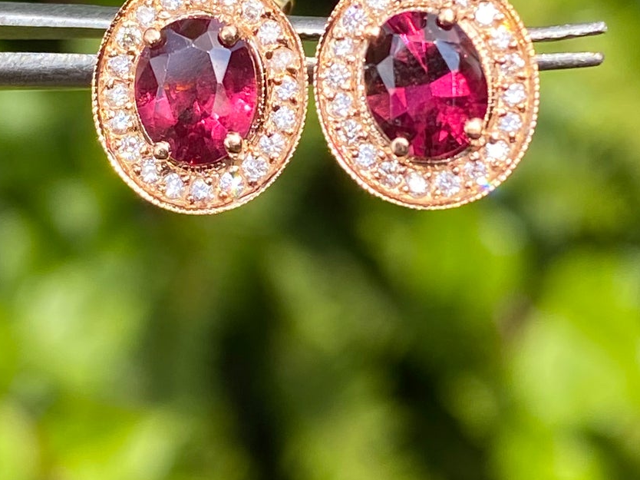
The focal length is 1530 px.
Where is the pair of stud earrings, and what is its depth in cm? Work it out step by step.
Position in the image: (367, 74)
Edge pixels: (93, 92), (536, 84)
Size in pixels = √((536 − 93)² + (92 − 84)²) = 443 px
True size ≈ 2.0 cm
Depth = focal length × true size ÷ size in pixels = 1530 × 2.0 ÷ 443 = 6.9 cm
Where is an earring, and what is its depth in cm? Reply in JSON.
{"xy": [425, 85], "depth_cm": 6.9}
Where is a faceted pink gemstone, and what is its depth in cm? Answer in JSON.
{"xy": [423, 84], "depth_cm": 6.9}
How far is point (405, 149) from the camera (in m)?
0.069
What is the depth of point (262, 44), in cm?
6.8
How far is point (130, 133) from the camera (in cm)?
6.7
